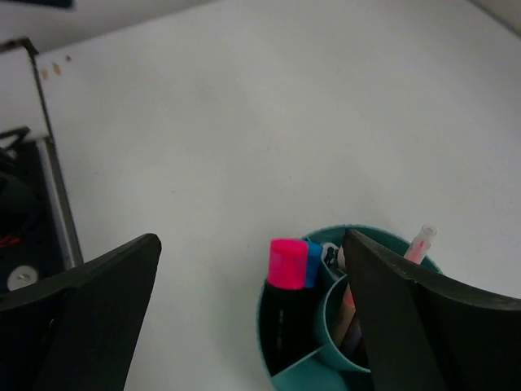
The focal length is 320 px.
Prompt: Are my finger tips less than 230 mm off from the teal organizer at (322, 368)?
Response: yes

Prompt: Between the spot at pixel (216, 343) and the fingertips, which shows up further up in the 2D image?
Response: the fingertips

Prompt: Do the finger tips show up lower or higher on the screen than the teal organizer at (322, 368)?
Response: higher

